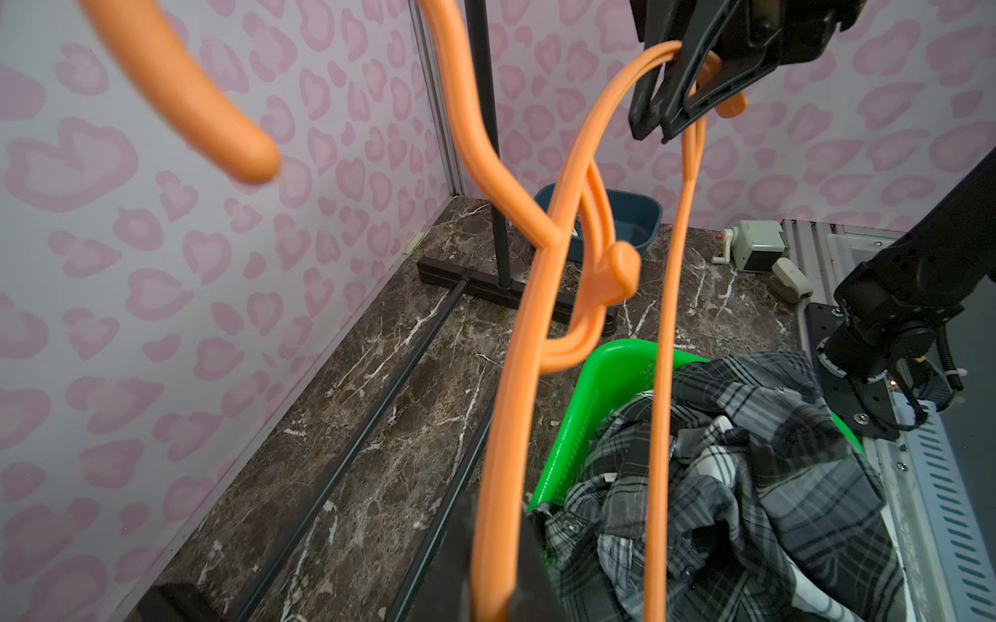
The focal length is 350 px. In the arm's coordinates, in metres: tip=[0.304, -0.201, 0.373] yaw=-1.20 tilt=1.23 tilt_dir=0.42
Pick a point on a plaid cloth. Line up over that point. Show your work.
Plaid cloth: pixel (779, 545)
Where the gripper would land: (534, 618)
Offset right in the picture ≈ 0.193 m
Offset up in the picture ≈ 0.030 m
Picture right, in the arm's axes = (cos(yaw), sin(yaw)) = (cos(-1.20), sin(-1.20)) = (0.362, -0.932)
Picture up, in the arm's axes = (-sin(yaw), cos(yaw)) = (0.932, 0.362)
Move = offset right × picture right + offset up × picture up = 0.193 × (0.362, -0.932) + 0.030 × (0.932, 0.362) = (0.098, -0.169) m
Target = tip + move = (0.304, -0.201) + (0.098, -0.169) = (0.402, -0.370) m
Length of the move = √(0.098² + (-0.169)²) = 0.195 m
Lined up before the move (within 0.02 m)? 0.195 ≥ 0.02, so no
